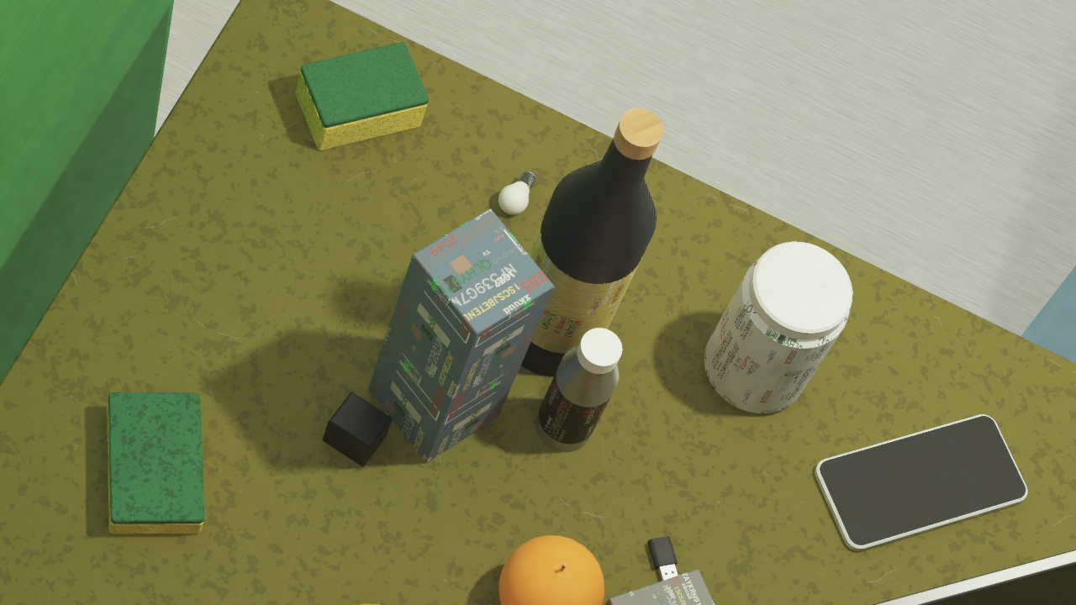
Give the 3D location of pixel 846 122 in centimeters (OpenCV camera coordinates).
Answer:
(36.7, -21.5, 325.6)

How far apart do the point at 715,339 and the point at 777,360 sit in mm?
73

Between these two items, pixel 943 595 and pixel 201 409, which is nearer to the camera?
pixel 943 595

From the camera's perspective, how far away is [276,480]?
1.977m

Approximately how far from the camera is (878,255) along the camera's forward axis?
3177 mm

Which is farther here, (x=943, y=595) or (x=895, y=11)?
(x=895, y=11)

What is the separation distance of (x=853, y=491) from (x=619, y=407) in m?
0.186

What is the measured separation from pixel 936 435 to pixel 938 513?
6.5 cm

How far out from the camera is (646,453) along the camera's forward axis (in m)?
2.047

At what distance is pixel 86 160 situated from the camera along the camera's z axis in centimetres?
225.5

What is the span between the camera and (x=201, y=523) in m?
1.931

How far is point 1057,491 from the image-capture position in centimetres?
210.2

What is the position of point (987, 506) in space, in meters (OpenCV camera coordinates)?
(0.341, 0.154, 2.074)

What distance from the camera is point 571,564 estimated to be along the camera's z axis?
1.917m

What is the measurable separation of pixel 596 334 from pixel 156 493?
0.329 m

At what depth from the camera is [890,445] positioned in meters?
2.082

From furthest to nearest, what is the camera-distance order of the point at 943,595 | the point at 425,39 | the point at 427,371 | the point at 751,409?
the point at 425,39, the point at 751,409, the point at 427,371, the point at 943,595
